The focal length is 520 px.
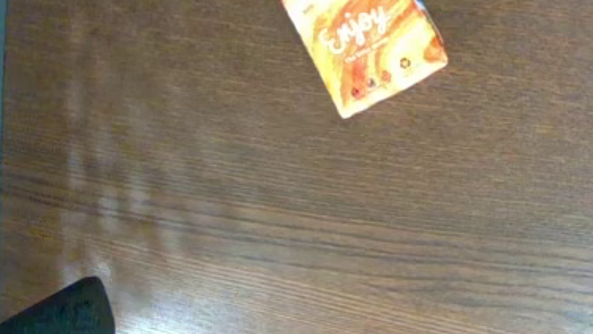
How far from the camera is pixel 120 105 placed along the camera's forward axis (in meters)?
0.298

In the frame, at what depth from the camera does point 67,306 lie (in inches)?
3.54

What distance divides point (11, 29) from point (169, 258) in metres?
0.159

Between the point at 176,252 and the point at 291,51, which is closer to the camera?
the point at 291,51

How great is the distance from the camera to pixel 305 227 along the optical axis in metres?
0.277

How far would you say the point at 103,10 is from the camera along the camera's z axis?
0.949ft

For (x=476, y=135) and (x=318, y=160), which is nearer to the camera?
(x=476, y=135)

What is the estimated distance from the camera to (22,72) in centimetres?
31.4

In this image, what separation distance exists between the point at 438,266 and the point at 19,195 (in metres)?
0.250

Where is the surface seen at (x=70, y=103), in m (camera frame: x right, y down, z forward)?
(-0.127, -0.037, 0.309)

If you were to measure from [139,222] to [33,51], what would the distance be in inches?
4.51

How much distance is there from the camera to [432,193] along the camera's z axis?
25.1 cm

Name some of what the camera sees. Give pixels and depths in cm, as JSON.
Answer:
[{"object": "orange tissue pack", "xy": [358, 15], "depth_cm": 21.7}]

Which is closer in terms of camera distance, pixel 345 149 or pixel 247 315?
pixel 345 149

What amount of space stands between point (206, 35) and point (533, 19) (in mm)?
164

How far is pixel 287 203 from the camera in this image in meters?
0.278

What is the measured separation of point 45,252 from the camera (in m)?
0.337

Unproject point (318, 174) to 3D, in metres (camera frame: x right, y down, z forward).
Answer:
(0.012, 0.004, 0.269)
